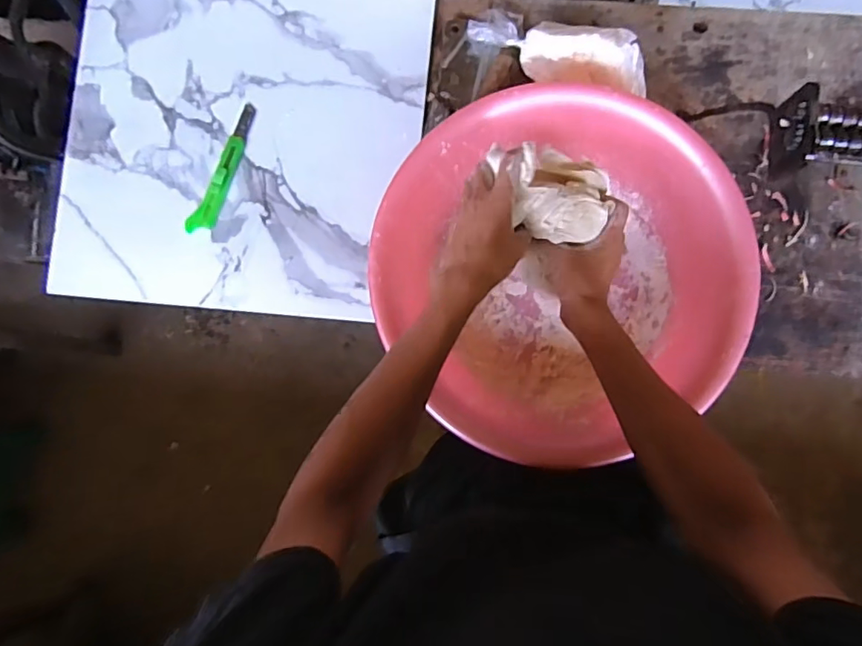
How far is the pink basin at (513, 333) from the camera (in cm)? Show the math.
Edge pixels: (368, 275), (761, 275)
Physical span across the view ~ 47.1 cm
Span in pixels = 761 - 368 = 393 px
Focal length ~ 530 px
Distance from the camera = focal length * physical span / span in pixels = 530 * 47.1 / 393 = 63.5 cm
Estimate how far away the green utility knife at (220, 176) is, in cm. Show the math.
Edge pixels: (255, 107), (190, 233)
Physical span across the view ~ 19.1 cm
Span in pixels = sqrt((255 - 190)**2 + (233 - 107)**2) = 142 px
Distance from the camera = focal length * physical span / span in pixels = 530 * 19.1 / 142 = 71.3 cm
